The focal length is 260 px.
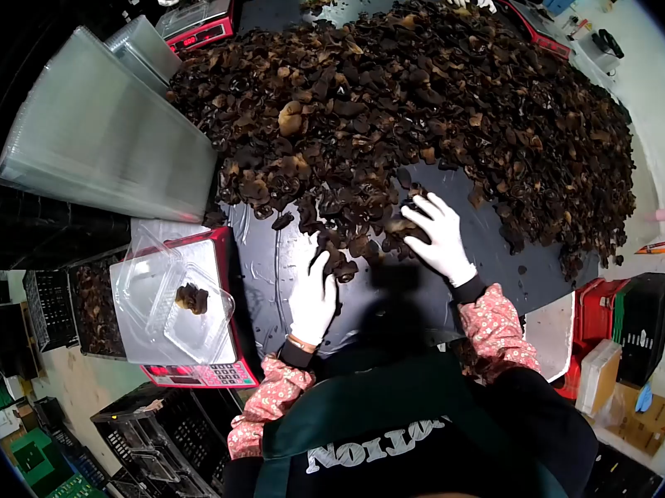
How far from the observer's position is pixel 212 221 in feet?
1.589

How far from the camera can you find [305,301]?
41.3 centimetres

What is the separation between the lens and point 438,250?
1.373 feet

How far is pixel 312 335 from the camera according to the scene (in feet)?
1.338

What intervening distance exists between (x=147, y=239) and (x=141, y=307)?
0.447ft

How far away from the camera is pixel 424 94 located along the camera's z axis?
40.1 centimetres

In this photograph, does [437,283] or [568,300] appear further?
[568,300]

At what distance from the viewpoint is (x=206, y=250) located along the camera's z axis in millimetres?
395

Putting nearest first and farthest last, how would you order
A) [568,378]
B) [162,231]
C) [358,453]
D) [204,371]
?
[358,453]
[204,371]
[162,231]
[568,378]

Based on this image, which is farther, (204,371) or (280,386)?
(204,371)

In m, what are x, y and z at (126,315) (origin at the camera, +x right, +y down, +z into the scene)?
(-0.422, 0.128, 0.377)

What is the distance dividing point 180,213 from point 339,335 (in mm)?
392

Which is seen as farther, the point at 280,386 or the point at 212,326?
the point at 212,326

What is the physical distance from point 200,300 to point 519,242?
0.660 m

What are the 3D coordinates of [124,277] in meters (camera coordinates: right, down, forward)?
(-0.425, 0.051, 0.385)

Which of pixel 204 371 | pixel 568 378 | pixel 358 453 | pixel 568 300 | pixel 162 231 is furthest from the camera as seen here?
pixel 568 378

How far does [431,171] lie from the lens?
506 mm

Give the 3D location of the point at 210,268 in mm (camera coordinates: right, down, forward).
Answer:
(-207, 31, 395)

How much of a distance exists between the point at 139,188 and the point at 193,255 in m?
0.151

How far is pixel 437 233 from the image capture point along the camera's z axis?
420 millimetres

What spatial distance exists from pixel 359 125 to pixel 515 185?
13.98 inches

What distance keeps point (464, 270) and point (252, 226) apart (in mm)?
420

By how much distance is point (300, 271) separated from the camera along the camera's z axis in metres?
0.418
